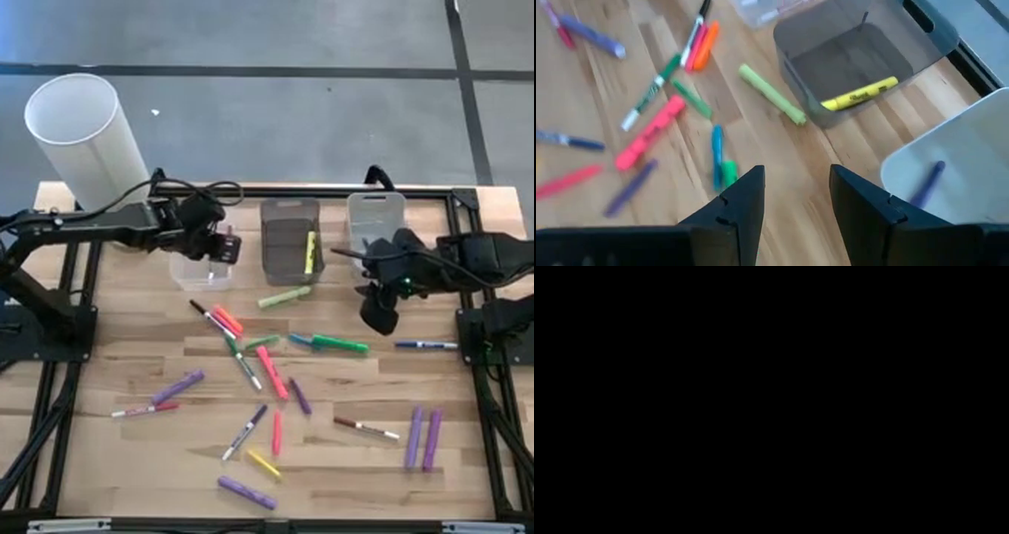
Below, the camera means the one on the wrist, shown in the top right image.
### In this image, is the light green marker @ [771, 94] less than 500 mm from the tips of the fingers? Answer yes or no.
Yes.

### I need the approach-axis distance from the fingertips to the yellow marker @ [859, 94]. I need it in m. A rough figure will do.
Approximately 0.23 m.

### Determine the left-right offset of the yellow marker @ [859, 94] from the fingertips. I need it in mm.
For the yellow marker @ [859, 94]: 101 mm to the right.

